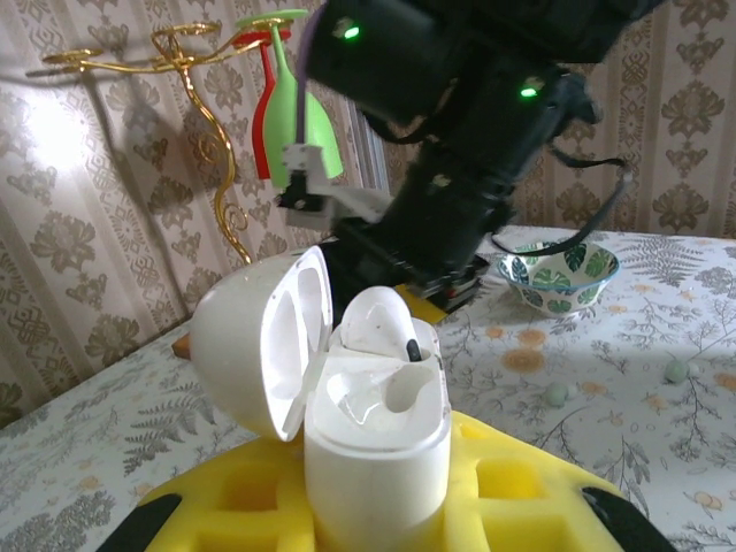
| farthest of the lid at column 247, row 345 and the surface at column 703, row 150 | The surface at column 703, row 150. |
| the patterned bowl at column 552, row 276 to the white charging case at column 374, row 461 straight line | 0.525 meters. |
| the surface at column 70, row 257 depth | 0.526 meters. |
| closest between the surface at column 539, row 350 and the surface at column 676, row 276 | The surface at column 539, row 350. |
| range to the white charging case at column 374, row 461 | 0.052 meters. |
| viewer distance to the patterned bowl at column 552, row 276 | 0.531 meters. |
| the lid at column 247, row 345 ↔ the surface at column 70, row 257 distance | 0.582 meters. |
